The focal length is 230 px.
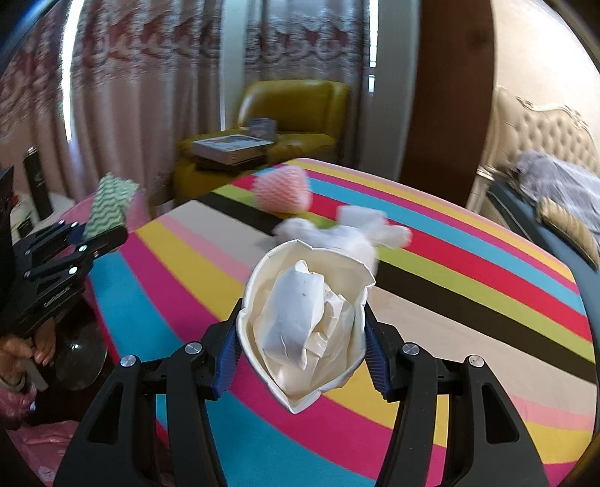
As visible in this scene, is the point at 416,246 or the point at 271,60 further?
the point at 271,60

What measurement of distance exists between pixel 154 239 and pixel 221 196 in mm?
166

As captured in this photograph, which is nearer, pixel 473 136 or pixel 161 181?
pixel 473 136

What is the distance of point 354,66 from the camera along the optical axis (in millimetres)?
1402

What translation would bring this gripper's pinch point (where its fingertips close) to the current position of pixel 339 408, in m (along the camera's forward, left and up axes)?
(0.020, -0.029, -0.089)

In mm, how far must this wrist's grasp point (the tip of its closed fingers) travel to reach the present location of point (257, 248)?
192

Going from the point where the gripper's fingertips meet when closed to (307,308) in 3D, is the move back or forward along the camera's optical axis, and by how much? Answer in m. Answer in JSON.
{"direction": "back", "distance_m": 0.034}

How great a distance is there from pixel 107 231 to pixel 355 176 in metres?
0.51

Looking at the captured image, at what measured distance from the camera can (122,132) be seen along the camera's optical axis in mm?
931

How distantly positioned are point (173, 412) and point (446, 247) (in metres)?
0.38

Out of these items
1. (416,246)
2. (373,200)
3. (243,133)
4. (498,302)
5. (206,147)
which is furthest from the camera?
(243,133)

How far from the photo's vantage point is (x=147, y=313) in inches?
8.37

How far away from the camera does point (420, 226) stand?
360mm

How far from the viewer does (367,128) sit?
1.59m

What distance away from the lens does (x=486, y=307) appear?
21.8 centimetres

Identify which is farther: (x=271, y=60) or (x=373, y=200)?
(x=271, y=60)

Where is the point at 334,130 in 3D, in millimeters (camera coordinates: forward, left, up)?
(1574, -243, 884)

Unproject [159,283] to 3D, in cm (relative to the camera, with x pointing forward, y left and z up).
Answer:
(25.0, 18.0, -4.3)

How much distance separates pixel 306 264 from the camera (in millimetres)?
122

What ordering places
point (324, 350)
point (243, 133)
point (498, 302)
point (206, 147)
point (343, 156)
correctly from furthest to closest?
point (343, 156) > point (243, 133) > point (206, 147) > point (498, 302) > point (324, 350)

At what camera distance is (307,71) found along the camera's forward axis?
5.211 ft

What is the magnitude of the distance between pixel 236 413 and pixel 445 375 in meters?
0.16

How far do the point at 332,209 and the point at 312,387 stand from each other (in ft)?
1.10

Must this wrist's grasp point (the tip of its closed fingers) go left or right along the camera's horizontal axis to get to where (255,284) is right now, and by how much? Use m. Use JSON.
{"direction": "left", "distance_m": 0.023}

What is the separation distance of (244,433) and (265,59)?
8.027ft

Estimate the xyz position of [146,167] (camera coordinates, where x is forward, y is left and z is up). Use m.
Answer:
(1.217, 1.032, 0.539)

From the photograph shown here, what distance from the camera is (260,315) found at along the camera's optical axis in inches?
4.10
